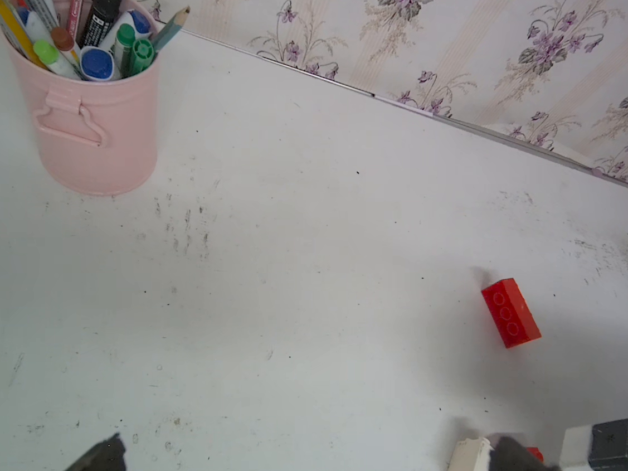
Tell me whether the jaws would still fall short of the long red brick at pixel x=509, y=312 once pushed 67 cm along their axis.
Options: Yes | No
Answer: No
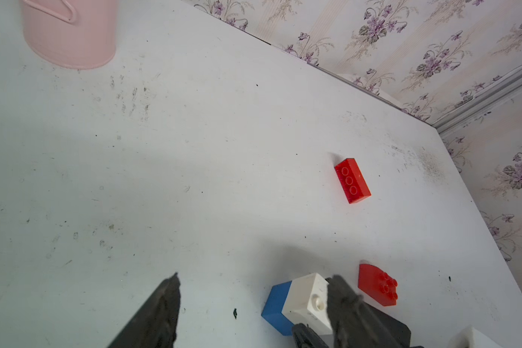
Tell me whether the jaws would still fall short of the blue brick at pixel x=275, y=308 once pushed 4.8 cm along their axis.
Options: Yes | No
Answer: Yes
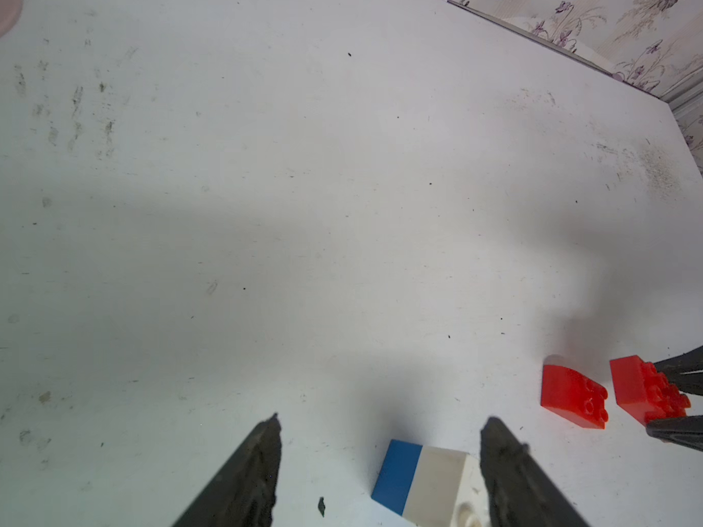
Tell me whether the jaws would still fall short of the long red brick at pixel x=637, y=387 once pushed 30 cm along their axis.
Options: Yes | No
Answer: No
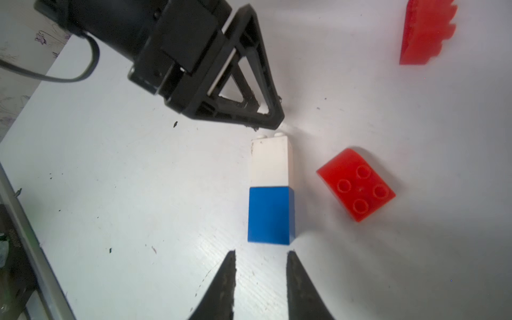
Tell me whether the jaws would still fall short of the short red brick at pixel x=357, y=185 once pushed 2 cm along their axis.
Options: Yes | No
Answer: Yes
